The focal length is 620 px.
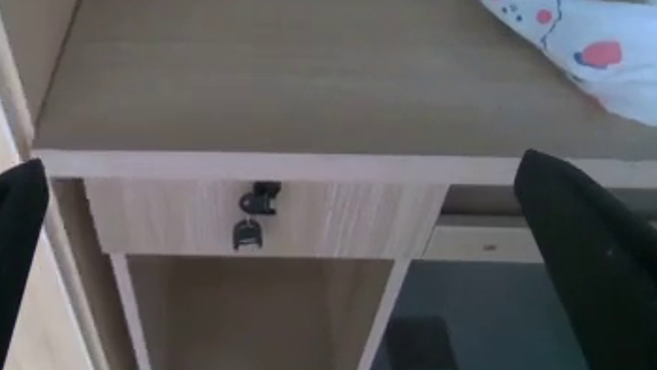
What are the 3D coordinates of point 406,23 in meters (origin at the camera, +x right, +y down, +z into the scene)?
(0.067, -0.144, 0.580)

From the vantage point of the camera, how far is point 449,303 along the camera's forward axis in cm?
117.9

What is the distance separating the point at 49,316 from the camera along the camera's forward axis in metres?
0.578

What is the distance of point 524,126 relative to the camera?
504 millimetres

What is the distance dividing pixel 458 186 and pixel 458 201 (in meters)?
0.017

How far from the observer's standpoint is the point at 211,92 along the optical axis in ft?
1.594

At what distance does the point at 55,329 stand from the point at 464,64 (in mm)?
470

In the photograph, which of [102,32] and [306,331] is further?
[306,331]

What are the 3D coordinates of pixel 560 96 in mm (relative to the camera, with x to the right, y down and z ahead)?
(181, -69, 534)

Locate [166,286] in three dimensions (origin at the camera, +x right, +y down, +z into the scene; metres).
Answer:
(-0.242, 0.153, 0.885)

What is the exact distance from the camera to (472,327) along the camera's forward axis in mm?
1153

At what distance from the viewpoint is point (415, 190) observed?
0.513 meters

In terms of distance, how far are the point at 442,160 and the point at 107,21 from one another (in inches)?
12.40

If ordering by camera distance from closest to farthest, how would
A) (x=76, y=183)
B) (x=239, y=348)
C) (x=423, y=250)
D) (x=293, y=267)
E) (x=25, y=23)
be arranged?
(x=25, y=23) < (x=76, y=183) < (x=423, y=250) < (x=239, y=348) < (x=293, y=267)

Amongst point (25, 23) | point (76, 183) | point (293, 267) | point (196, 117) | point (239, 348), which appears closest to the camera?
point (25, 23)

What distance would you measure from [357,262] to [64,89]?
446mm

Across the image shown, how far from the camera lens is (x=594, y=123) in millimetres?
517

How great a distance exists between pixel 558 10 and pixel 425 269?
783mm

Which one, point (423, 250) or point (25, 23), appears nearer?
point (25, 23)

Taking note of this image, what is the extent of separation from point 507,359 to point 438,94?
2.461ft

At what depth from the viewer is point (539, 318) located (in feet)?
3.903

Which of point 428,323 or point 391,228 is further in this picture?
point 428,323

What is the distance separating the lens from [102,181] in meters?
0.466
